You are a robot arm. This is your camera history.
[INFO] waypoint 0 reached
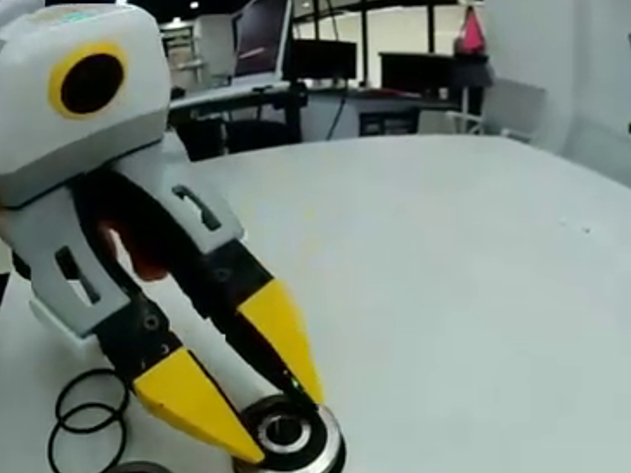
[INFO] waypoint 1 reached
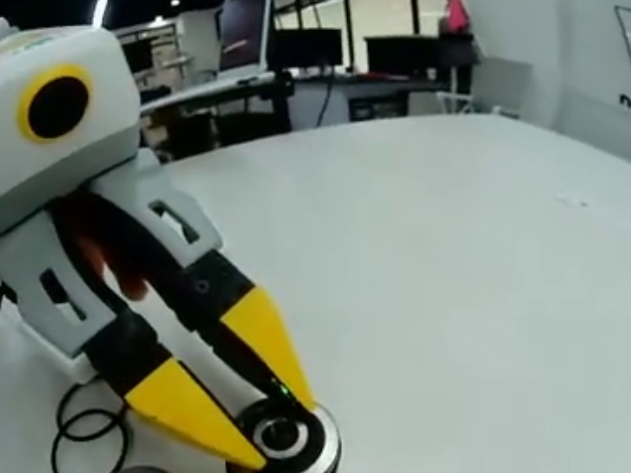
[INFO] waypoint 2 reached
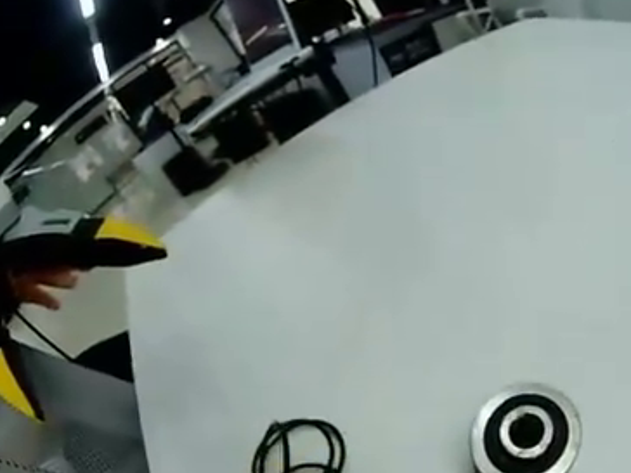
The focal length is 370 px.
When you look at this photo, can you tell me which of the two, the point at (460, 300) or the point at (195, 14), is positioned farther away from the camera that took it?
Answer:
The point at (195, 14)
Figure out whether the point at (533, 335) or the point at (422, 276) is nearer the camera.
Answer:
The point at (533, 335)
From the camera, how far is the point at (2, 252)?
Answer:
7.1 inches
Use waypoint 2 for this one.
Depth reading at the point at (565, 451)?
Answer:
3.3 inches
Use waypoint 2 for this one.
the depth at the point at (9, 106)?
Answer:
117.4 inches
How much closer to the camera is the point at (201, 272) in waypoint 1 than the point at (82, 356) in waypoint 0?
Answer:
1.7 inches
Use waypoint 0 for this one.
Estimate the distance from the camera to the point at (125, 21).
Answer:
3.3 inches
